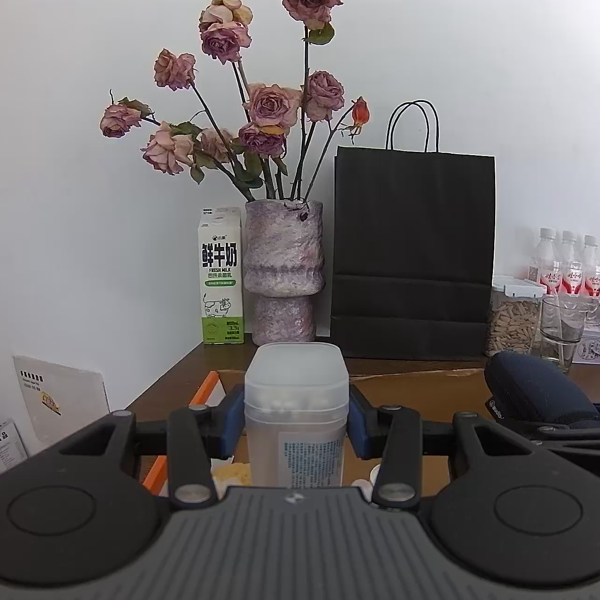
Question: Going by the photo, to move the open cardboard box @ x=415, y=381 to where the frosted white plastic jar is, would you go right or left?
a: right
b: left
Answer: b

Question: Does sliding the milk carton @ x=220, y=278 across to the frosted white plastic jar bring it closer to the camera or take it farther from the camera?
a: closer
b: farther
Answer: a

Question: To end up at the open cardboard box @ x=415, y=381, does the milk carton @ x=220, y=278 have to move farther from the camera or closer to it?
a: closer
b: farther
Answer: a

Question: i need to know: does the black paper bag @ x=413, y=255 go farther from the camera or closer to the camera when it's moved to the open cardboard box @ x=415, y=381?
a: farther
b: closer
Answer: b

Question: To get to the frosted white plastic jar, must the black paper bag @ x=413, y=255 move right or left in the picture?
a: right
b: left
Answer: b

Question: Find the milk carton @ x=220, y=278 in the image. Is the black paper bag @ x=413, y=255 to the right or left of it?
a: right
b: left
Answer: a

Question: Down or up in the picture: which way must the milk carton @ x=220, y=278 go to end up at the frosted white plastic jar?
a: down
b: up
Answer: a

